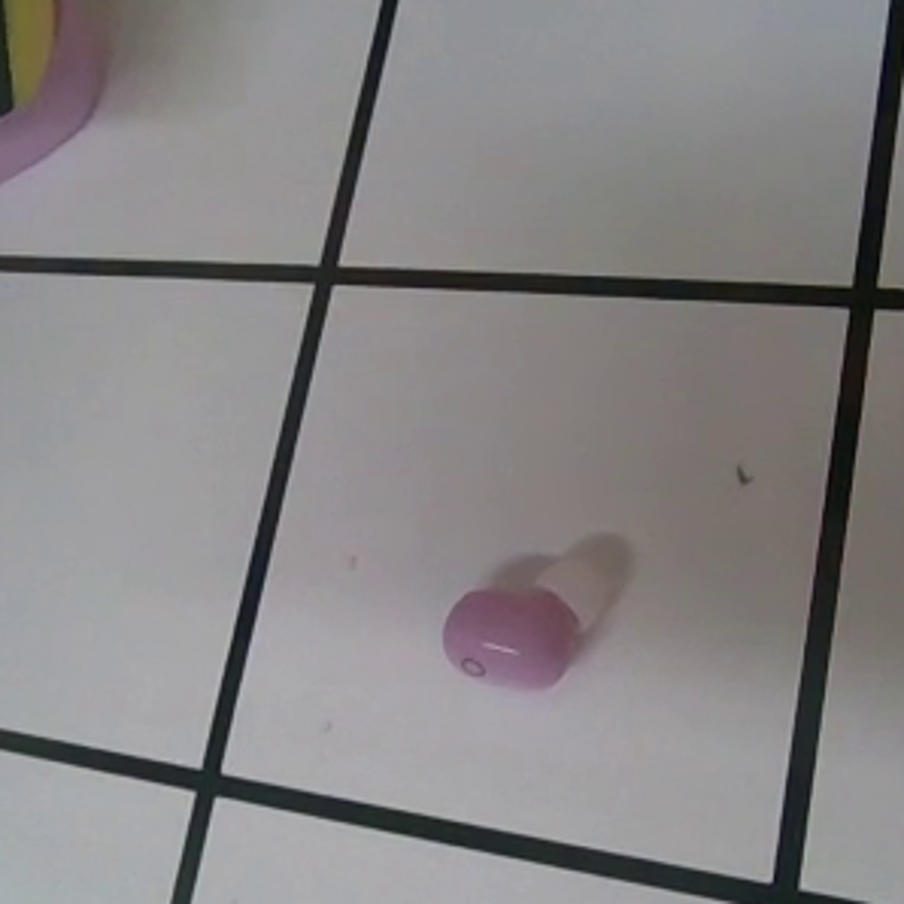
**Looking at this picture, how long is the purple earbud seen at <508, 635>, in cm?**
2.9 cm

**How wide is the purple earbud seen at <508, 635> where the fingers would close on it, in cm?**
1.7 cm

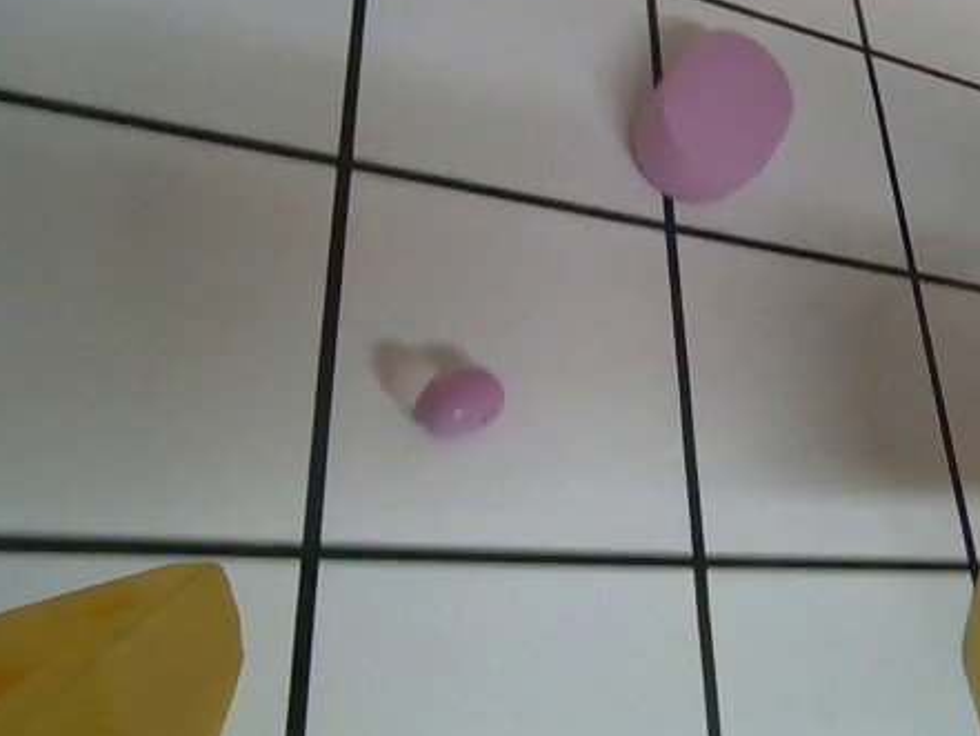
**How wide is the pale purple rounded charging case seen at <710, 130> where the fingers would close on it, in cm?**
4.1 cm

